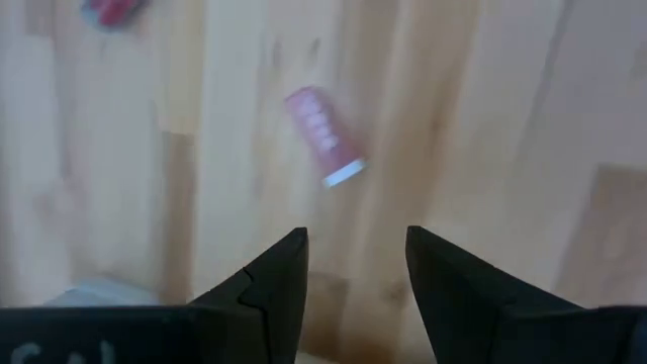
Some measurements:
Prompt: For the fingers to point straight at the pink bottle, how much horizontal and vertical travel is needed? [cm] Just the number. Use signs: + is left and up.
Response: [1.2, 1.0]

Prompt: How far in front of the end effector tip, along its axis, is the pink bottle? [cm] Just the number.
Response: 12.5

